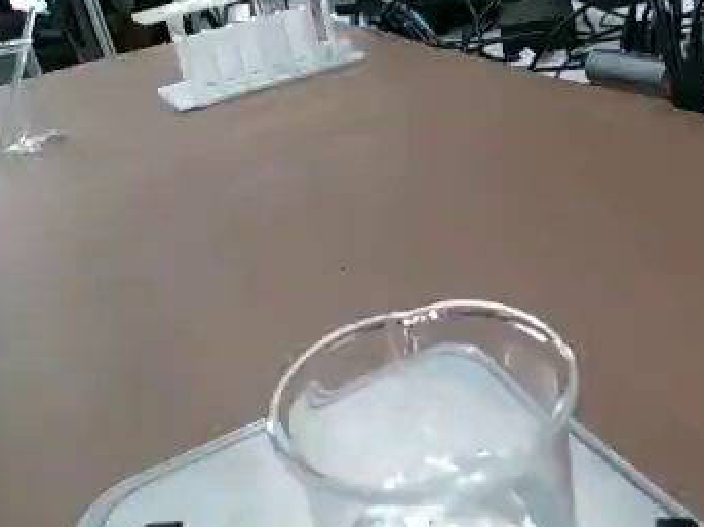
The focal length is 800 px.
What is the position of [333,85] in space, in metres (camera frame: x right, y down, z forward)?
(-0.018, -0.188, 0.843)

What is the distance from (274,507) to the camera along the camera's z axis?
0.235 m

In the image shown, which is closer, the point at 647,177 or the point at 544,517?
the point at 544,517

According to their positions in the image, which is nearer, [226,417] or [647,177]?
[226,417]

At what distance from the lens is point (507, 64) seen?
807 millimetres

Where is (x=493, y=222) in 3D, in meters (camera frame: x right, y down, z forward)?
(0.084, -0.024, 0.462)

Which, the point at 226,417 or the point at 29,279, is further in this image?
the point at 29,279

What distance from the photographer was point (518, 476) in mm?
218

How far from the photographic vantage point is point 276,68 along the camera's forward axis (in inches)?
35.49

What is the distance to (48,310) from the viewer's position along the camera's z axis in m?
0.490

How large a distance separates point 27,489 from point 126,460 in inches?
1.52

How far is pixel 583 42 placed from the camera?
0.817m

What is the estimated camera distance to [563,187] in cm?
48.5

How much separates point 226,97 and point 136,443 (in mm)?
583

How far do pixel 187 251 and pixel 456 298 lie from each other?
20.4 cm

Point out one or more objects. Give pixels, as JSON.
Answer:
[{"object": "small beaker", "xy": [429, 507]}]

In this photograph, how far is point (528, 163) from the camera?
0.533m

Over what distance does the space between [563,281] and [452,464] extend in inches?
6.77
